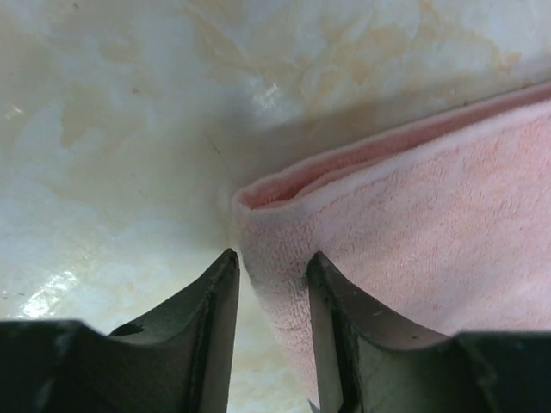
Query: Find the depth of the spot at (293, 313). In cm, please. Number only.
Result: 16.4
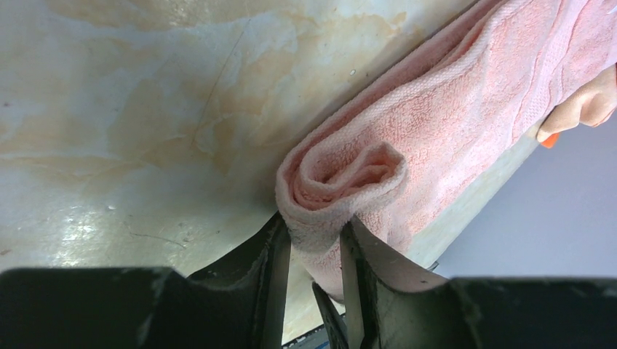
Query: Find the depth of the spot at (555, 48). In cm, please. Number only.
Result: 20.2
